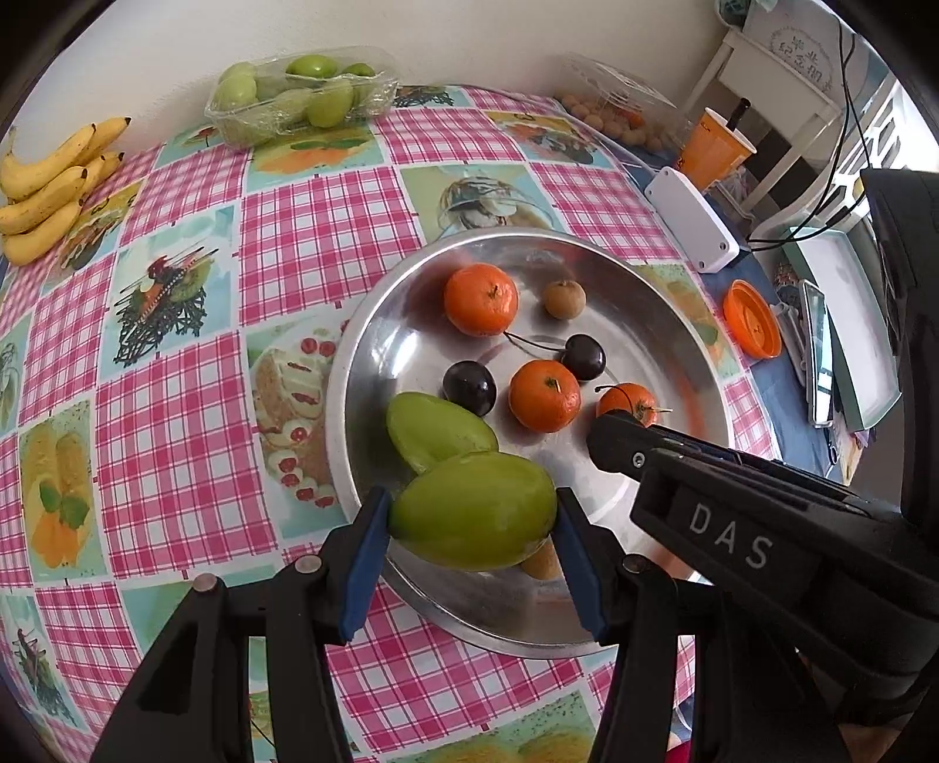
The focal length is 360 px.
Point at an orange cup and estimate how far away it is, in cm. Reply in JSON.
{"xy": [713, 147], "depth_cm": 27.1}
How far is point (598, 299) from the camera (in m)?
0.225
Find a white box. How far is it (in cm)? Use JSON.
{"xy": [693, 218], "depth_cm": 26.9}
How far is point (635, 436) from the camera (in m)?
0.123
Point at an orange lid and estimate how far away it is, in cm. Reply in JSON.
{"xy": [752, 320], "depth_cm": 28.2}
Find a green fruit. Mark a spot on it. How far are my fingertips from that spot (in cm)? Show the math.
Where the fingertips would meet: pixel (467, 497), depth ≈ 13.1 cm
Green fruit: pixel (438, 432), depth ≈ 15.1 cm
Forward = object depth - fingertip depth = 15.1 - 13.1 = 2.0 cm
Right of the fingertips ≈ -1.2 cm
Down from the fingertips ≈ -2.3 cm
Straight-line distance = sqrt(forward^2 + right^2 + down^2) = sqrt(2.0^2 + (-1.2)^2 + (-2.3)^2) = 3.3 cm
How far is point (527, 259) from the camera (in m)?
0.210
